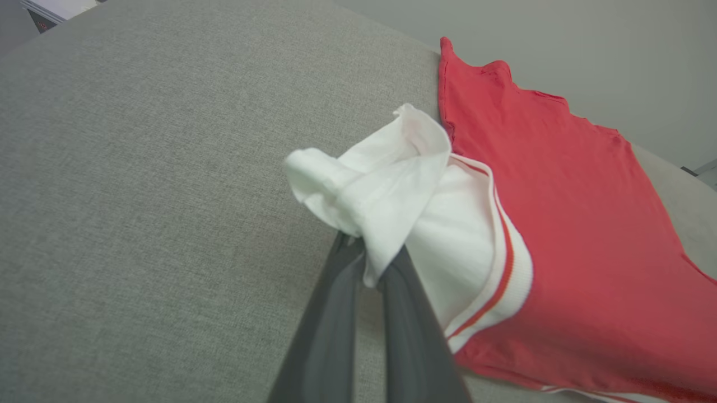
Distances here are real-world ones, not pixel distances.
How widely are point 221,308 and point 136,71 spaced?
201 millimetres

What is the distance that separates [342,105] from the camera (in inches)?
9.63

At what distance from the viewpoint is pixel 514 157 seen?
284 mm

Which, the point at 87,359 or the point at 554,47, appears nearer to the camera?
the point at 87,359

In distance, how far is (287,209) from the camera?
181 millimetres

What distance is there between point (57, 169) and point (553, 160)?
431 millimetres

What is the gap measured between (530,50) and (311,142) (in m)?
0.61

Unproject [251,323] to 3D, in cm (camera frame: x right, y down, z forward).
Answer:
(-5.7, 7.1, 14.6)

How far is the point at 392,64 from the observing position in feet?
1.01

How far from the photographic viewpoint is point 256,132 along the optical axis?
20.5 cm

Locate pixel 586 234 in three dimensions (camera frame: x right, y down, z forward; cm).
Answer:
(21.4, 4.0, 25.0)

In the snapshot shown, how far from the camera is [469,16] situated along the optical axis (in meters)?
0.56

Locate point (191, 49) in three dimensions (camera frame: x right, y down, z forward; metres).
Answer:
(-0.149, -0.128, 0.240)

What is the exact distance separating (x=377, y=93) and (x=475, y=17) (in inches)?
17.88

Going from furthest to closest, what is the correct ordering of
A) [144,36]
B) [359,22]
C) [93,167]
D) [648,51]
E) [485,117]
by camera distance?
[648,51], [359,22], [485,117], [144,36], [93,167]

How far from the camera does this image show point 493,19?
554 mm

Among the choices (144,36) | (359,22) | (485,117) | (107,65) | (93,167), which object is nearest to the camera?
(93,167)

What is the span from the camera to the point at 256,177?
0.612ft

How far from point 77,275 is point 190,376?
0.08 meters

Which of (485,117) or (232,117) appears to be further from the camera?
(485,117)

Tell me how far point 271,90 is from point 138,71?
10.5cm

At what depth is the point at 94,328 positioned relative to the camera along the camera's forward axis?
0.13 m

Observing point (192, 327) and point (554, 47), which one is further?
point (554, 47)
